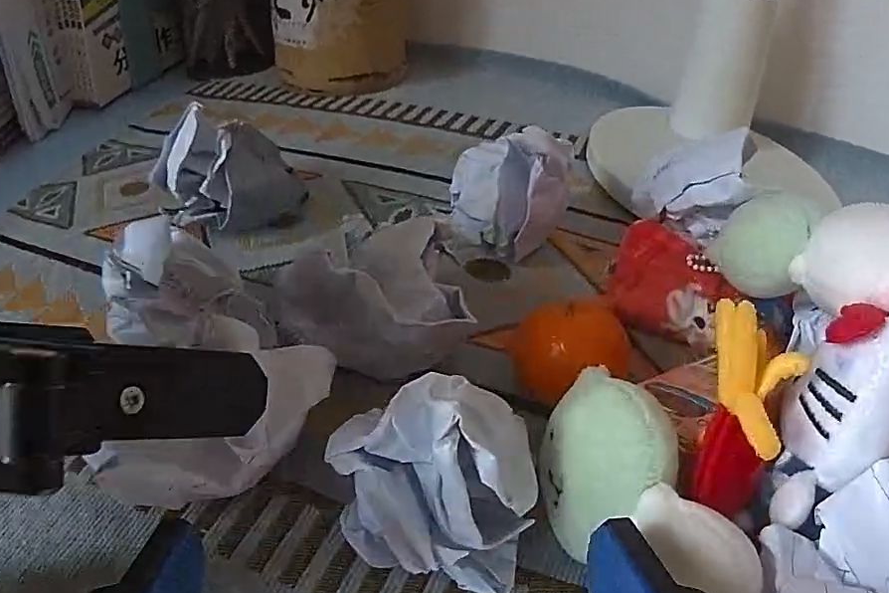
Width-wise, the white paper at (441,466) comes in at 5.2 cm.
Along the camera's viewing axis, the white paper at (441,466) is 13.6 cm out.
